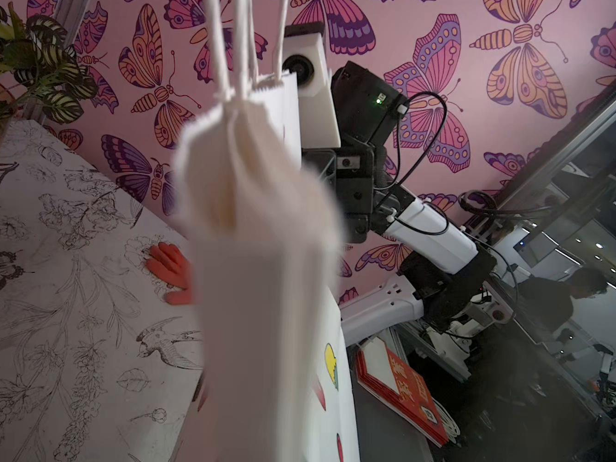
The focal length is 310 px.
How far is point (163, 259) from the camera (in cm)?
65.5
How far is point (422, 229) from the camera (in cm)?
39.1
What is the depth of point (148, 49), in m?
0.705
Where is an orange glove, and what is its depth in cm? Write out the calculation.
Location: (168, 265)
Opposite edges: (156, 245), (189, 303)
Size in the image = sqrt((189 - 156)^2 + (303 - 245)^2) = 67 px
Actual size ≈ 13.7 cm
Depth = focal length * actual size / size in the image = 310 * 13.7 / 67 = 63.4 cm
